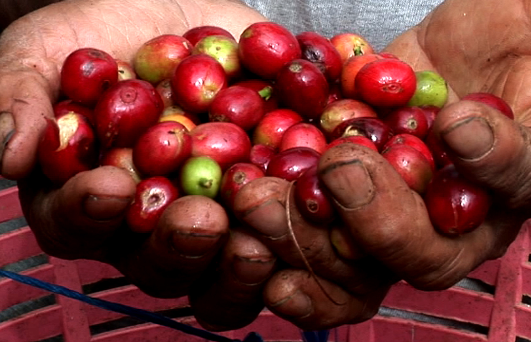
> depth of the surface at (20, 4) relative to the green coffee cherry near (201, 176), how much more
Reply in plain English.
The surface at (20, 4) sits deeper in the scene than the green coffee cherry near (201, 176), by 142mm.
> Which one is closer to the lens, the surface at (301, 202) or the surface at (73, 266), in this image? Reply in plain English.
Between the surface at (301, 202) and the surface at (73, 266), the one closer to the camera is the surface at (301, 202).
> the depth at the surface at (122, 33)? Reply in plain English.
The image puts the surface at (122, 33) at a depth of 423mm.
